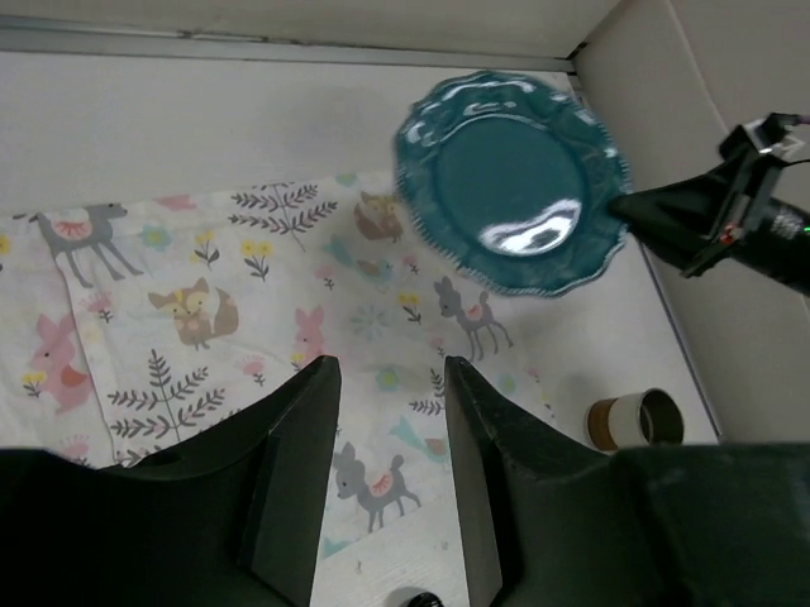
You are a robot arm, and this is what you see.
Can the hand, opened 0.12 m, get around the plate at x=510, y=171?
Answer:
no
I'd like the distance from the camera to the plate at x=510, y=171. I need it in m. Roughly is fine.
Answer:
0.41
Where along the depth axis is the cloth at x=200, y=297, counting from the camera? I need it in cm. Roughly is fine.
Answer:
43
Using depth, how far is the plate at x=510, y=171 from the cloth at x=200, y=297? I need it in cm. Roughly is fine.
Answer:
29
